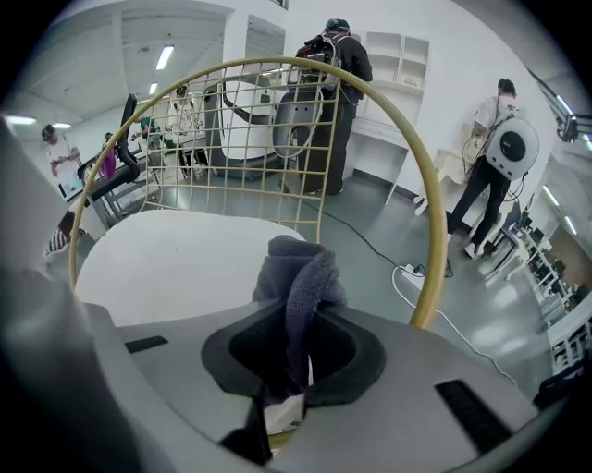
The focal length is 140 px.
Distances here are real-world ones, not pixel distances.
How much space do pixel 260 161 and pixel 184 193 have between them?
0.865 m

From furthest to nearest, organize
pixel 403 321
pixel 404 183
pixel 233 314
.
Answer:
pixel 404 183, pixel 403 321, pixel 233 314

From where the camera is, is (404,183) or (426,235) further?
(404,183)

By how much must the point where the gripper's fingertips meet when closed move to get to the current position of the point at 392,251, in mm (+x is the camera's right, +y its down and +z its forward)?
(655, 79, 731)

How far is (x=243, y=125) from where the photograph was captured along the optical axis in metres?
1.055

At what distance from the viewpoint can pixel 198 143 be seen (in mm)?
1489

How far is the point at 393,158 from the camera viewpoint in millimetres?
1424

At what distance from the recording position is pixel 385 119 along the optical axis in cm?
117.6

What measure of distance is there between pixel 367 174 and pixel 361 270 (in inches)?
61.44

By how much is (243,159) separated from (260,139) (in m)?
0.269

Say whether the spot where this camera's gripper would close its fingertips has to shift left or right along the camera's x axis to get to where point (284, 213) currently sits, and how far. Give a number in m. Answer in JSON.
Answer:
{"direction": "left", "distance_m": 0.094}

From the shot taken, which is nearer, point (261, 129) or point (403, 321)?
point (403, 321)

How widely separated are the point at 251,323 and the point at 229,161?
1.592 meters

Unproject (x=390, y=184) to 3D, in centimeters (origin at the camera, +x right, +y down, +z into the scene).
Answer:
(123.6, -63.3, 159.1)

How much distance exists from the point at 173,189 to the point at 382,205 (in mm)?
2266

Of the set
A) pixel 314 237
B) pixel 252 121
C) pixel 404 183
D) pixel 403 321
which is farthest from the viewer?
pixel 404 183

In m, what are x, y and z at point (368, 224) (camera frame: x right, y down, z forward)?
(0.565, -0.065, 1.032)

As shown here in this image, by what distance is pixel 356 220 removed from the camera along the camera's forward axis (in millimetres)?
1059

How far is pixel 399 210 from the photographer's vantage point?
4.069 ft

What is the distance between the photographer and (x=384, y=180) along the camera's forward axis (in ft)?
5.345

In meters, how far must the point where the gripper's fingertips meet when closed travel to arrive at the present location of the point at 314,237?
0.824

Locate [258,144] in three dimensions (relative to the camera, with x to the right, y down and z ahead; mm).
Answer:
(-389, -890, 1256)

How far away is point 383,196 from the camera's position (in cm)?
142.9

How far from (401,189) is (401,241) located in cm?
104.7

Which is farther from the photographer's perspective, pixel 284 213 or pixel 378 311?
pixel 284 213

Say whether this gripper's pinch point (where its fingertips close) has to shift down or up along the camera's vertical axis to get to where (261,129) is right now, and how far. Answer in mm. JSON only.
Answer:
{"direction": "up", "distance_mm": 1074}

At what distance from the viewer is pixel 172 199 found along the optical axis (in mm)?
1104
